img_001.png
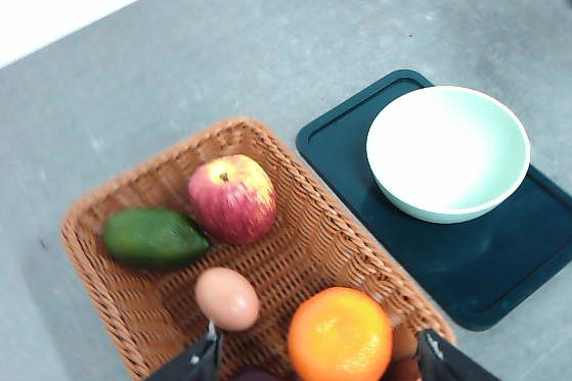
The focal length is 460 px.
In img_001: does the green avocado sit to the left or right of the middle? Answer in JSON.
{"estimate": "left"}
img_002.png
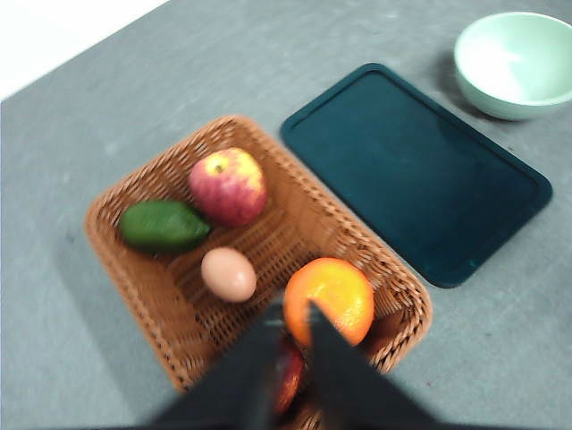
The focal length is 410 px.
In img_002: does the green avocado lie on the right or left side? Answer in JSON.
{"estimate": "left"}
